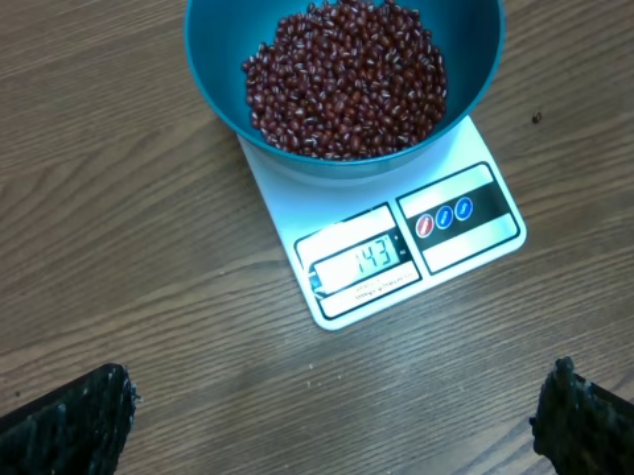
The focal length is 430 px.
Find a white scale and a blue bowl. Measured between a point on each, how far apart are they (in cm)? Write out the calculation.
White scale: at (386, 235), depth ≈ 28.1 cm
Blue bowl: at (230, 25), depth ≈ 25.9 cm
Offset in the image plane ≈ 16.0 cm
Depth offset = 28.1 - 25.9 = 2.2 cm
Distance = √(offset in the image plane² + depth offset²) = √(16.0² + 2.2²) = 16.2 cm
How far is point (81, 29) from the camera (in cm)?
34.7
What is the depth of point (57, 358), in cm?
28.3
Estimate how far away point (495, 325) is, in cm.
28.4
